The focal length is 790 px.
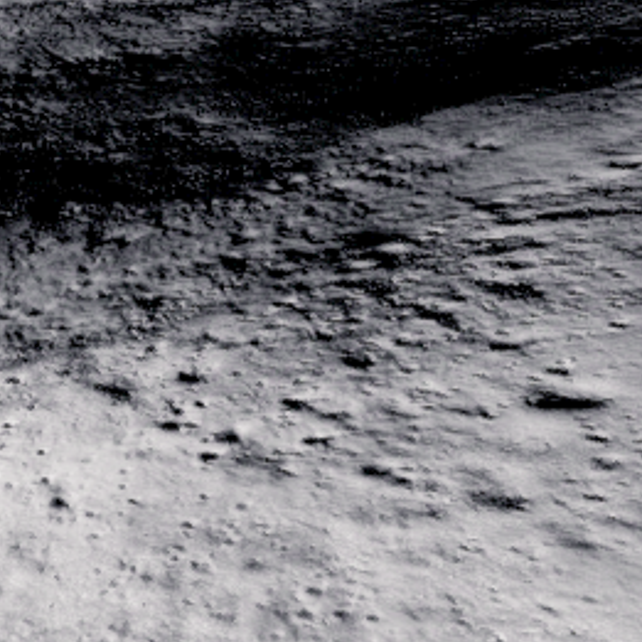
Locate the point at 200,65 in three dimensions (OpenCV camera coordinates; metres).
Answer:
(-9.60, -20.36, 59.41)

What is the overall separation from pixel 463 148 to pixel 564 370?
2081 cm

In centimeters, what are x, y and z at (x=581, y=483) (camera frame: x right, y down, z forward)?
(393, 230, 1287)

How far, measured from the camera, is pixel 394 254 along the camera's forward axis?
26.4 meters

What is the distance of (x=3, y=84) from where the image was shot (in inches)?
2463

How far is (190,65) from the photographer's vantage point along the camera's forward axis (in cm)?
5992

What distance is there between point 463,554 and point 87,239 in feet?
98.7

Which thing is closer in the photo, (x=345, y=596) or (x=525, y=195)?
(x=345, y=596)

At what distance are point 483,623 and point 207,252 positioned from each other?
2374 cm

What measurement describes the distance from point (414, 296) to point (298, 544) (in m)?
10.7

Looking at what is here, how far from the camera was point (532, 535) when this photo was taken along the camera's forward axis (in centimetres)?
1200

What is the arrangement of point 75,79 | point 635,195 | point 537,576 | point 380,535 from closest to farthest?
1. point 537,576
2. point 380,535
3. point 635,195
4. point 75,79

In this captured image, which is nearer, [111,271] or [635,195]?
[635,195]

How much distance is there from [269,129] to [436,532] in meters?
36.9

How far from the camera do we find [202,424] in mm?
18549

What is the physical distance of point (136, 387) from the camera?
21862mm

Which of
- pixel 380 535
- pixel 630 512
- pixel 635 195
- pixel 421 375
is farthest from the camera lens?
pixel 635 195

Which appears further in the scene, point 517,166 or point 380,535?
point 517,166

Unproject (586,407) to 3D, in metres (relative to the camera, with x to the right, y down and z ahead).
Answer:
(4.72, 1.38, 14.86)

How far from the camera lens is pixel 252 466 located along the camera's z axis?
52.5ft

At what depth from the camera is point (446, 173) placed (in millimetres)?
32914

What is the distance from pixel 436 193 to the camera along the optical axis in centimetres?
3106

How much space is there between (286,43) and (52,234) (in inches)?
1142
